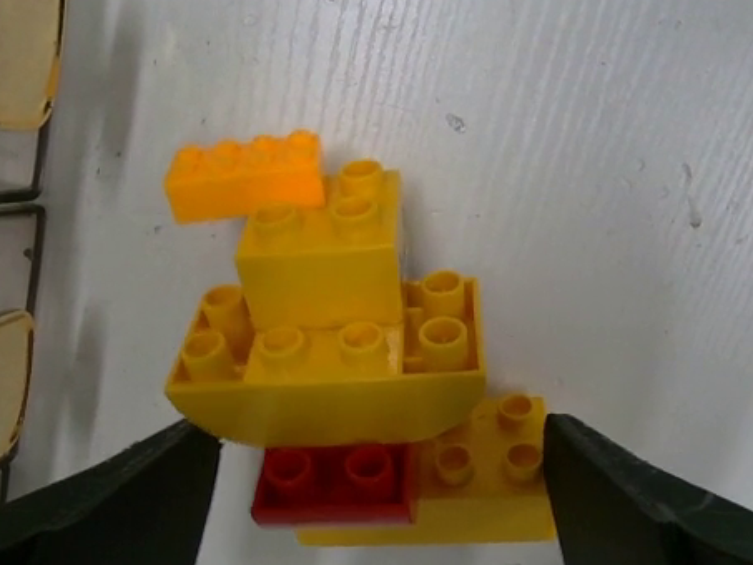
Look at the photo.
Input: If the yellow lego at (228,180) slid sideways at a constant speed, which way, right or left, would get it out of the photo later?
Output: right
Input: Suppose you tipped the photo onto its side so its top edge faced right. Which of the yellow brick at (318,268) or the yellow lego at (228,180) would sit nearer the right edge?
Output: the yellow lego
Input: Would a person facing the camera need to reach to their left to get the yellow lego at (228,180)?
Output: no
